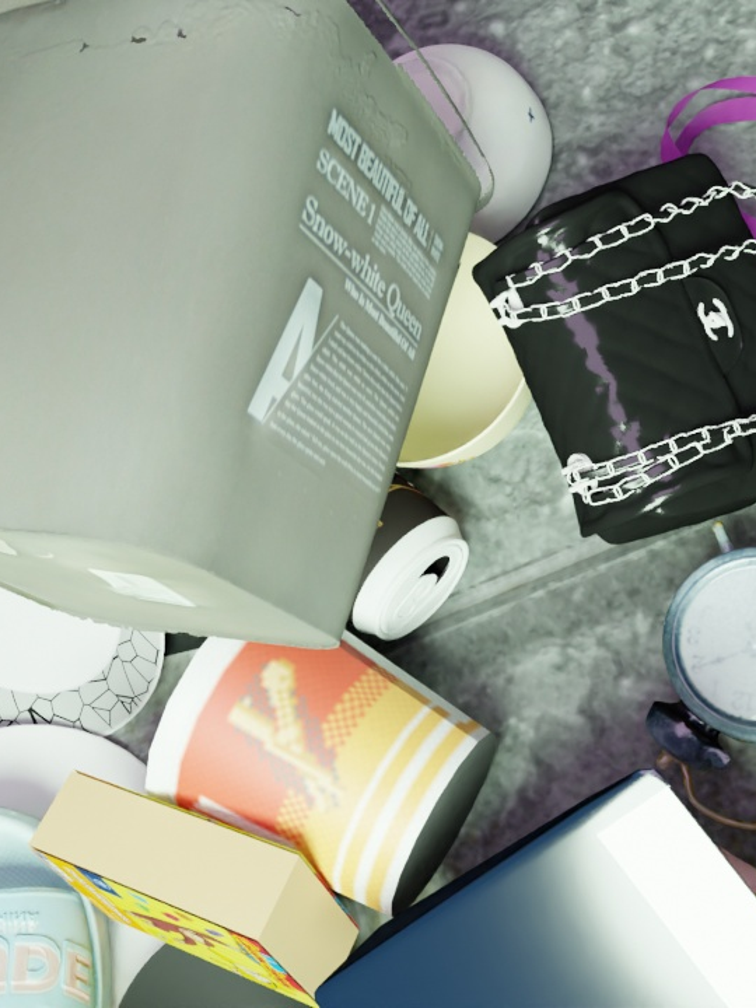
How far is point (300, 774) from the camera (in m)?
0.54
